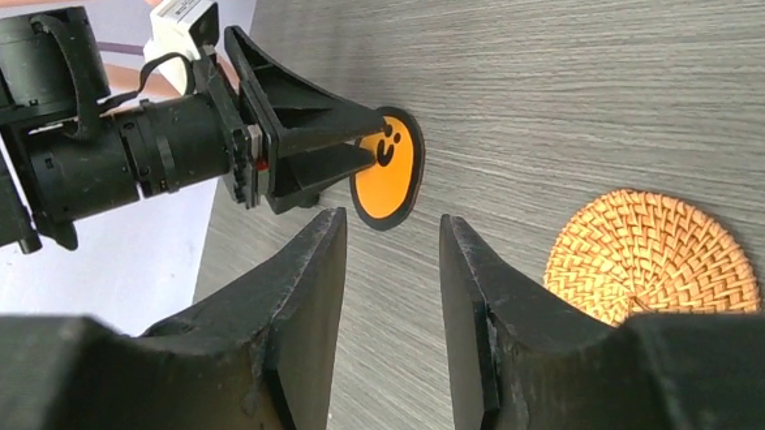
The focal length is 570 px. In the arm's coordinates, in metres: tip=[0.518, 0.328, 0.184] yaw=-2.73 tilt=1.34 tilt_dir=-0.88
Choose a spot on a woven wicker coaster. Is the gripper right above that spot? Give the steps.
Woven wicker coaster: at (649, 254)
Spot straight below the gripper: (660, 276)
Gap right in the picture: about -0.004 m
Gap up in the picture: about 0.011 m
Picture right, in the arm's axes = (cos(yaw), sin(yaw)) = (cos(-2.73), sin(-2.73)) = (-0.916, -0.400)
Picture up, in the arm's axes = (-sin(yaw), cos(yaw)) = (0.400, -0.916)
Move = gap right * picture right + gap up * picture up = -0.004 * (-0.916, -0.400) + 0.011 * (0.400, -0.916) = (0.008, -0.008) m
Target = tip + move = (0.518, 0.328) + (0.008, -0.008) = (0.526, 0.320) m
Distance to move = sqrt(0.008^2 + (-0.008)^2) = 0.011 m
Lined up (within 0.02 m)? 0.011 < 0.02, so yes
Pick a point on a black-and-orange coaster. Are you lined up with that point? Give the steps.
Black-and-orange coaster: at (387, 173)
Spot straight below the gripper: (660, 276)
Gap right in the picture: about -0.185 m
Gap up in the picture: about 0.089 m
Picture right, in the arm's axes = (cos(yaw), sin(yaw)) = (cos(-2.73), sin(-2.73)) = (-0.916, -0.400)
Picture up, in the arm's axes = (-sin(yaw), cos(yaw)) = (0.400, -0.916)
Move = gap right * picture right + gap up * picture up = -0.185 * (-0.916, -0.400) + 0.089 * (0.400, -0.916) = (0.205, -0.008) m
Target = tip + move = (0.518, 0.328) + (0.205, -0.008) = (0.723, 0.320) m
Distance to move = sqrt(0.205^2 + (-0.008)^2) = 0.205 m
Lined up (within 0.02 m)? 0.205 >= 0.02, so no
